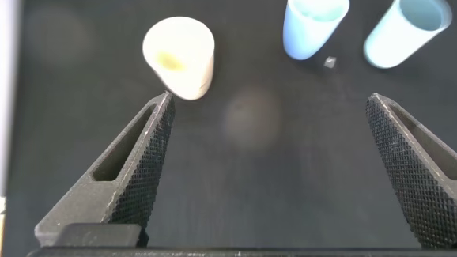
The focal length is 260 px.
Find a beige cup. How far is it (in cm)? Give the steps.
Pixel: (179, 56)
Edge pixels: (178, 17), (178, 96)
Apparent span = 96 - 17 = 79 px
Physical span ~ 10.7 cm
Depth = focal length * physical span / apparent span = 260 * 10.7 / 79 = 35.2 cm
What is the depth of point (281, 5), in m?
0.443
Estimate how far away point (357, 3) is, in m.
0.453
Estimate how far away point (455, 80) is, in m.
0.417
